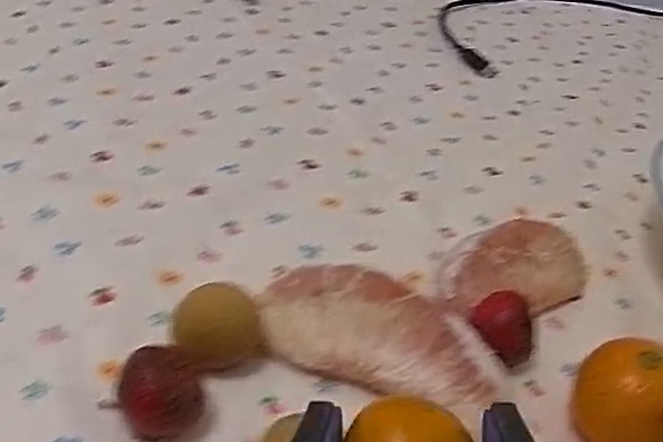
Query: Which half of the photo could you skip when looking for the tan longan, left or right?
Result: right
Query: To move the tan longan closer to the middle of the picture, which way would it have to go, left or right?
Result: right
